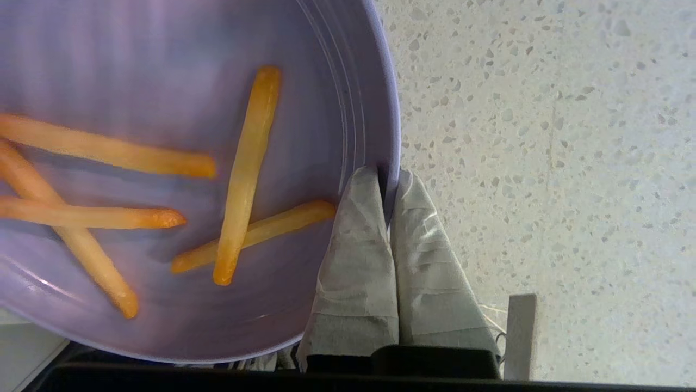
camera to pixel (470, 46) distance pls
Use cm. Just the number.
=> 12
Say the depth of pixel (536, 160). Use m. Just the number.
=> 0.13
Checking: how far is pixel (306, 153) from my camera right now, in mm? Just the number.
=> 145
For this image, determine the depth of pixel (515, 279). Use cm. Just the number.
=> 16
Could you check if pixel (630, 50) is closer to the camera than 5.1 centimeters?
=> no
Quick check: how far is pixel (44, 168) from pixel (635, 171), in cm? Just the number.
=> 24
